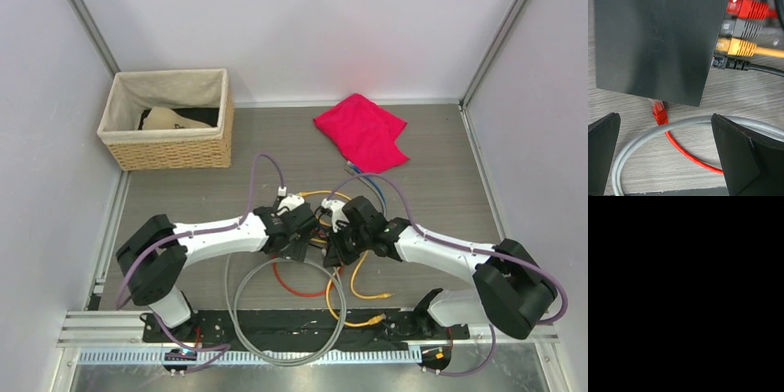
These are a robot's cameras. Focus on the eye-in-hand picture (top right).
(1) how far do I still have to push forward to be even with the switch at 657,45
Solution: 3.6 cm
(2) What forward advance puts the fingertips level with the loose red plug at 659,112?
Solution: 1.8 cm
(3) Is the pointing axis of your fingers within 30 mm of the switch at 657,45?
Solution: Nope
